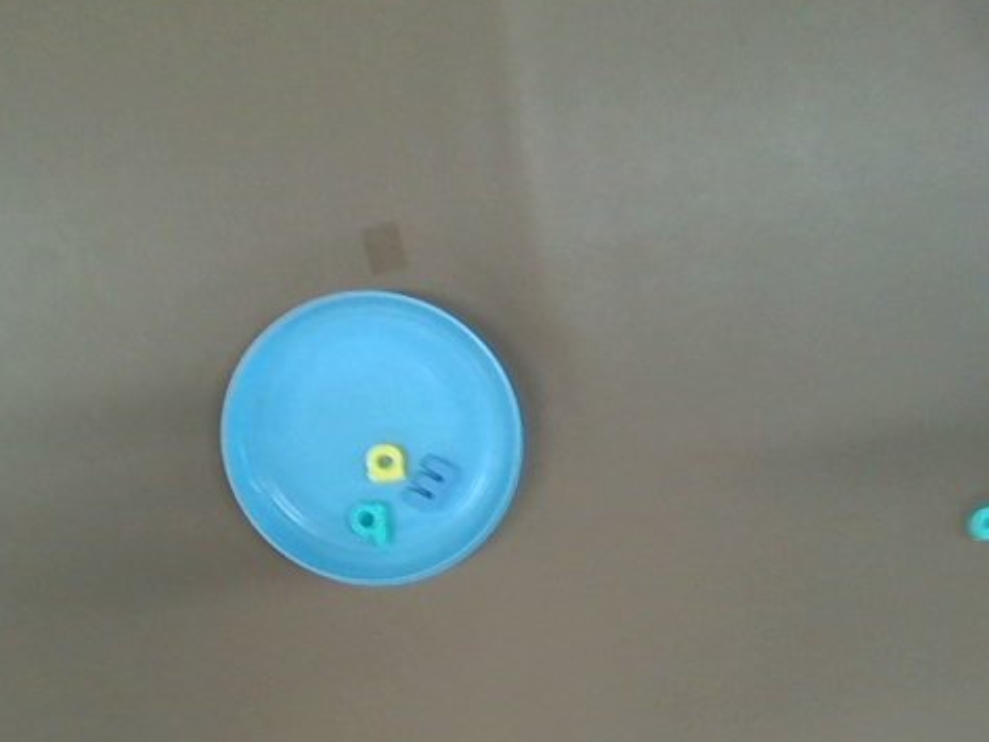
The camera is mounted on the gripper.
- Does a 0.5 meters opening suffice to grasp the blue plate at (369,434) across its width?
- yes
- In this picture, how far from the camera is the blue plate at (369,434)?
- 556 millimeters.
